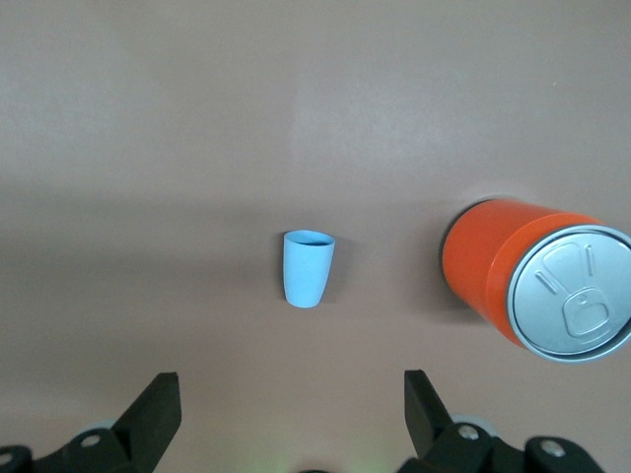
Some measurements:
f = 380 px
Input: Measuring each object's horizontal distance from the right edge of the image, which is closer, the orange cylinder located at column 487, row 241 or the cup located at column 308, row 255?
Output: the orange cylinder
Input: To guide a person at the camera from the orange cylinder located at column 487, row 241 to the cup located at column 308, row 255, do I say go right or left?
Output: left
